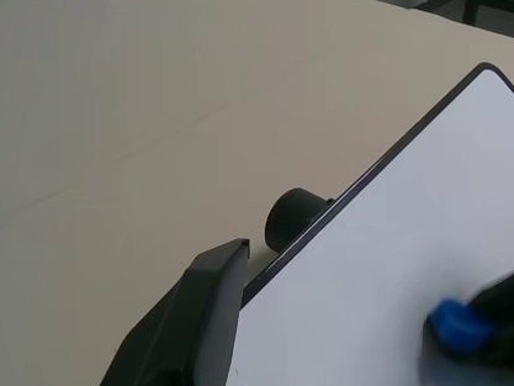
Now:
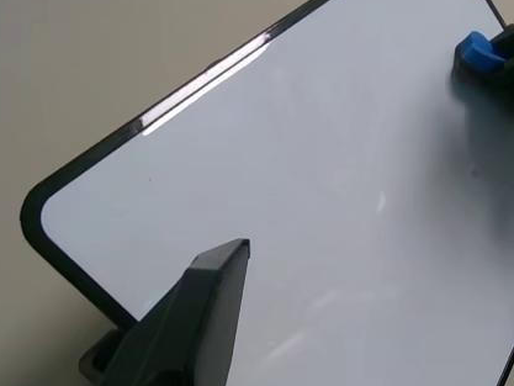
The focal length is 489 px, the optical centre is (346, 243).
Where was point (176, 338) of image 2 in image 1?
on the gripper
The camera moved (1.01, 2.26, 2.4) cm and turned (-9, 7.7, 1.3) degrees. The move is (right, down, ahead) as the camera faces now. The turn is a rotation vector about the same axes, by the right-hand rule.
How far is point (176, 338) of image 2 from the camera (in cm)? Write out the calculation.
Match in image 1: it moves with the camera, so can't triangulate
Estimated depth: about 8.2 cm
